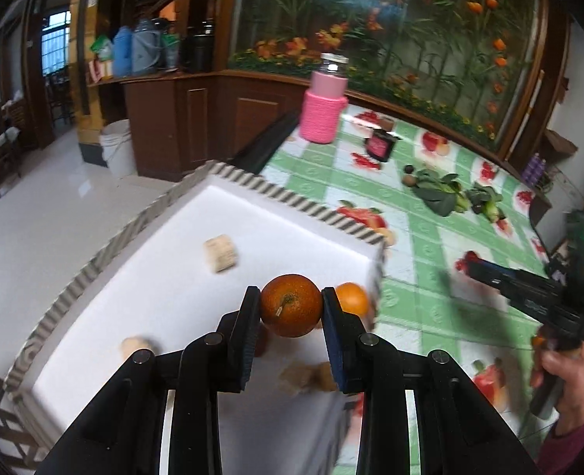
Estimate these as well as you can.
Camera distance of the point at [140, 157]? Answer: approx. 136.2 cm
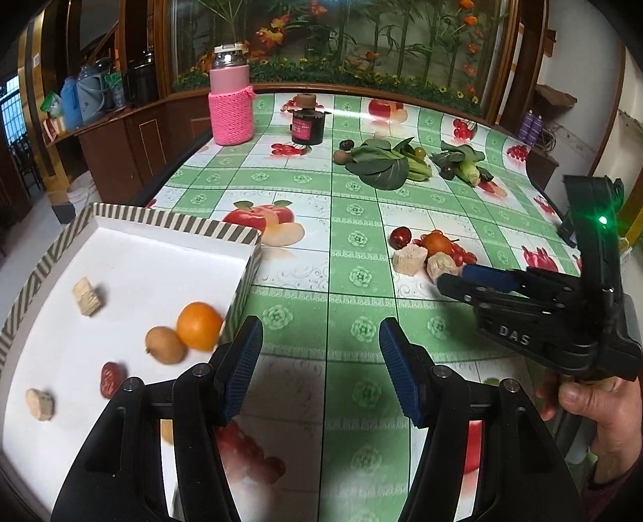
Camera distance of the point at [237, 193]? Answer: approx. 29.6 cm
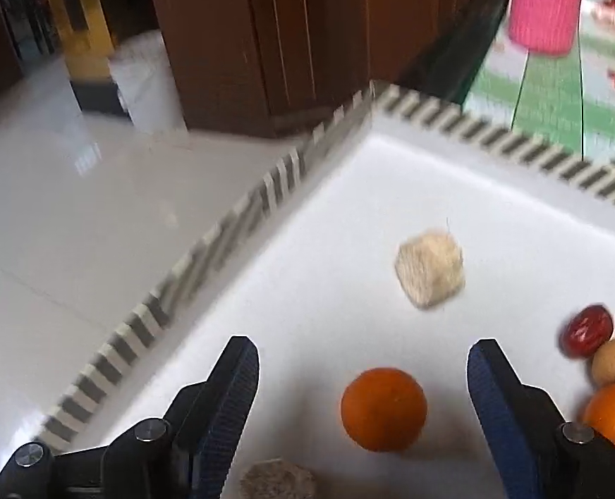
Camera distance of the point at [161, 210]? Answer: approx. 145.0 cm
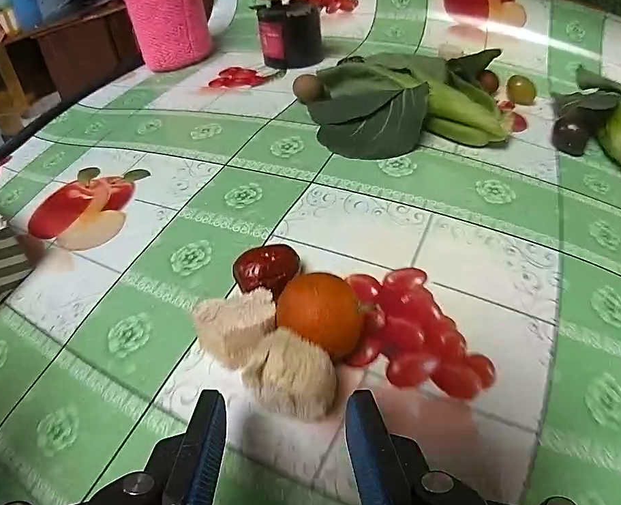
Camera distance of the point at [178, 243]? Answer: approx. 20.6 cm
